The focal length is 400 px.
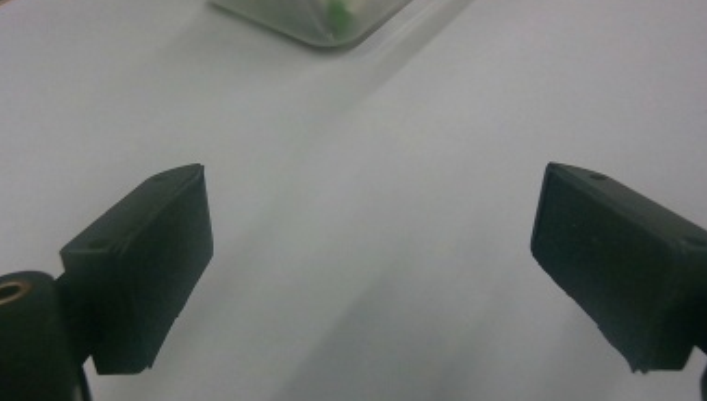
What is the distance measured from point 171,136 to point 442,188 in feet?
0.44

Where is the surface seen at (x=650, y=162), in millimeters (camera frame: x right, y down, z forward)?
(117, -15, 159)

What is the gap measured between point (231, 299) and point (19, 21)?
0.988ft

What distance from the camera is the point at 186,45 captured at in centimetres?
24.5

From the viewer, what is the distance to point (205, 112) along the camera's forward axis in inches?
8.07

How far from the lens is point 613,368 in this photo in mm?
118

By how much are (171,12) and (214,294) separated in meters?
0.22

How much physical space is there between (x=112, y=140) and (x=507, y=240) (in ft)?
0.63

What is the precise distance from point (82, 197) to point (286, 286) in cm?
11.0

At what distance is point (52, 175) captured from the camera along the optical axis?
189 millimetres

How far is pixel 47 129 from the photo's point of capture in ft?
0.69

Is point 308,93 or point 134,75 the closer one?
point 308,93

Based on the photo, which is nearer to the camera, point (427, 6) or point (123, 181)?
point (123, 181)

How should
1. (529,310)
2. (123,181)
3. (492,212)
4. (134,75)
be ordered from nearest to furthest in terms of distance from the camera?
(529,310) → (492,212) → (123,181) → (134,75)

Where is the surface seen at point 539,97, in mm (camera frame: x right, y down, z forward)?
(86, -48, 187)

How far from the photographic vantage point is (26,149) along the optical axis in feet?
0.67

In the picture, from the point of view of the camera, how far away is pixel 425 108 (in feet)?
0.62

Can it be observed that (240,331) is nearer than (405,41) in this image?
Yes

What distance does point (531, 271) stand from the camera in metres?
0.14

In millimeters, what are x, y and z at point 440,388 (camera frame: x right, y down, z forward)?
(26, 56, 120)

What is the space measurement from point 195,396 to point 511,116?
166 millimetres

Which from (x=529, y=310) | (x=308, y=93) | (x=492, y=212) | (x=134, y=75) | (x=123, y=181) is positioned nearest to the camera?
(x=529, y=310)

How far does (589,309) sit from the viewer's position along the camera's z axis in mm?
86
